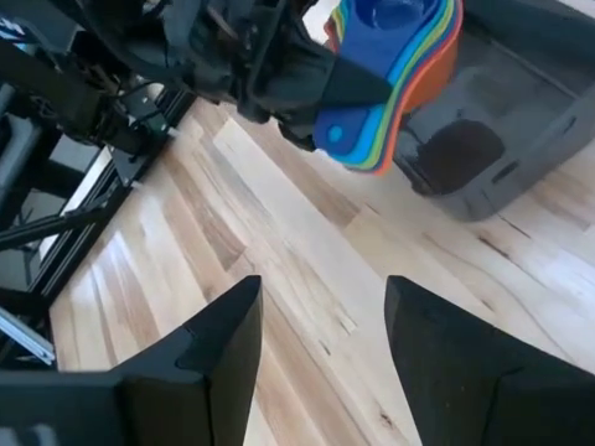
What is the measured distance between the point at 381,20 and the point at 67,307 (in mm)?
685

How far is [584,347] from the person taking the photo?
0.257 meters

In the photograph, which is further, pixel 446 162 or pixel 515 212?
pixel 446 162

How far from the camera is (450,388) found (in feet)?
0.236

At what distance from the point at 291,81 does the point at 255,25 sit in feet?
0.125

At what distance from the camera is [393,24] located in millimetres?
243

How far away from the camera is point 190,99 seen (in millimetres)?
632

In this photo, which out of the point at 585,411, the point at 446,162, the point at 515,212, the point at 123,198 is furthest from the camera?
the point at 123,198

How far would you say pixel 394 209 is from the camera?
0.368m

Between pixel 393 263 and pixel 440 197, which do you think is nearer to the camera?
pixel 440 197

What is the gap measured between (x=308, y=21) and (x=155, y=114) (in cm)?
28.3

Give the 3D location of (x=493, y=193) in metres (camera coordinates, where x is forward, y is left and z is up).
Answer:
(0.280, -0.135, 0.020)

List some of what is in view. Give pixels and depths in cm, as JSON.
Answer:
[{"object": "table", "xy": [580, 266], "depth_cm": 27.1}, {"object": "bowls", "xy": [407, 51], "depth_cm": 23.7}]

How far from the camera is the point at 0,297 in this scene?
2.191ft

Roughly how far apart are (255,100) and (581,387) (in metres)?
0.230

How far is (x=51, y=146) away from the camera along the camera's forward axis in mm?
954

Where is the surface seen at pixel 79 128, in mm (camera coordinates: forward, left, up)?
(571, 313, 136)

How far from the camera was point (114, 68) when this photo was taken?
33.0 cm
